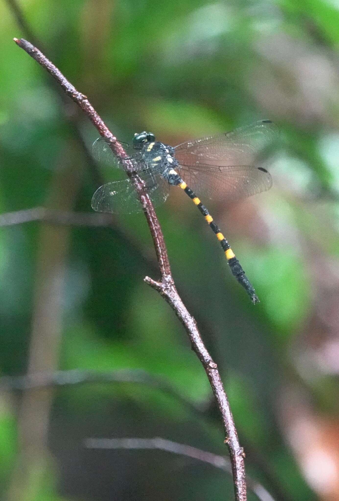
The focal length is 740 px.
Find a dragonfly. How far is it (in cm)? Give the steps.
Position in the image: (193, 175)
Endpoints: (94, 193), (269, 174)
Apparent span = sqrt((269 - 94)^2 + (193 - 174)^2) = 176 px
Physical span ≈ 4.8 cm
Distance = focal length * physical span / apparent span = 740 * 4.8 / 176 = 20.2 cm
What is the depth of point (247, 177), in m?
0.203
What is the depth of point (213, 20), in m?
0.225
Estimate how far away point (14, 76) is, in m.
0.216
